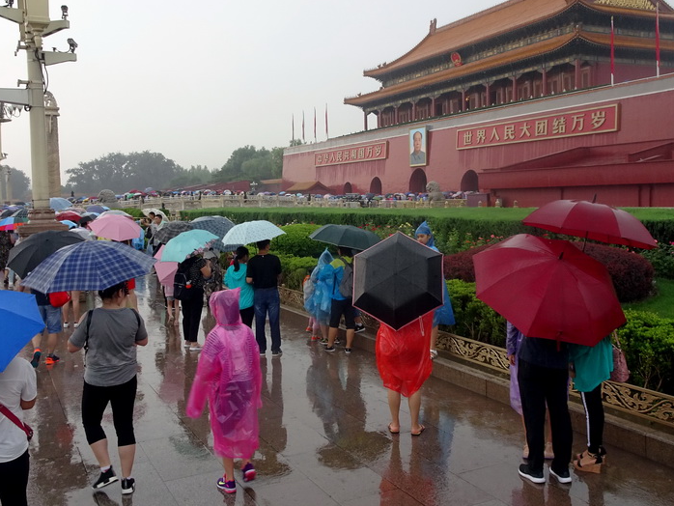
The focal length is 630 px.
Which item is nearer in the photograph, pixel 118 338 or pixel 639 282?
pixel 118 338

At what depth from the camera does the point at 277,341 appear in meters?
6.69

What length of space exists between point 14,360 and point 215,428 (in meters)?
1.21

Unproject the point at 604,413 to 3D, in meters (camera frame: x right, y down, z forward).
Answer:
(1.84, 1.10, 4.38)

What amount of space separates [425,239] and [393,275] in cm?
151

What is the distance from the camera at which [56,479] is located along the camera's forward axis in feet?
12.6

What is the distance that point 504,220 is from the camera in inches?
399

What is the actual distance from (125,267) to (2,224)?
27.7 feet

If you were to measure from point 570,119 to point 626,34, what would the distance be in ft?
22.0

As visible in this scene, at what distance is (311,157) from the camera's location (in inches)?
1651

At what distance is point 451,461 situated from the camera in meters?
4.01

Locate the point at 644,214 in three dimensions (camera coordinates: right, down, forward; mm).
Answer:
(4536, -566, 9301)

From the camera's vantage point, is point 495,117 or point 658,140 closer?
point 658,140

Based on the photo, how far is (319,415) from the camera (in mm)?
4887

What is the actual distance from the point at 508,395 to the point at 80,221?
33.5 ft

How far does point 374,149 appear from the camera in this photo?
34.6m

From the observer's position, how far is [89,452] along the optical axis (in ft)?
13.8

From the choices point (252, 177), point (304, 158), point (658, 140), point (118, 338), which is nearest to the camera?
point (118, 338)

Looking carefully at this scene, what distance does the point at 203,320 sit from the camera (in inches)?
346

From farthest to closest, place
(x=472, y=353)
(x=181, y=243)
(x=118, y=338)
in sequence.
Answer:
(x=181, y=243) → (x=472, y=353) → (x=118, y=338)

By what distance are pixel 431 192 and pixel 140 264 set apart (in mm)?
22556

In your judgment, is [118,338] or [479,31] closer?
[118,338]

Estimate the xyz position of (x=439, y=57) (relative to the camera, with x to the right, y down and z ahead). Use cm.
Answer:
(552, -1050, 3342)
